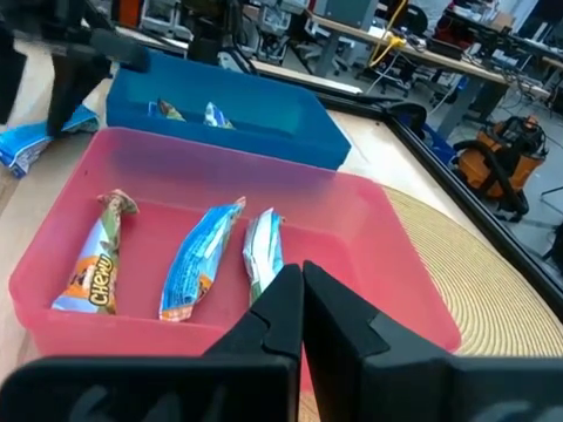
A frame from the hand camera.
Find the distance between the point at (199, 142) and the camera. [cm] That's 35.6 cm.
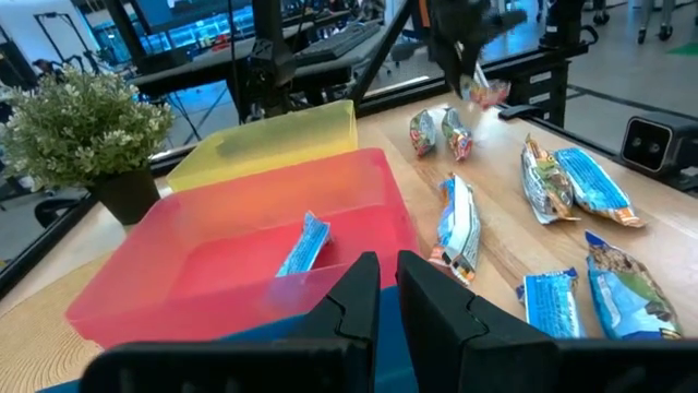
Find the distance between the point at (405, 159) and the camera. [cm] That's 48.1 cm.
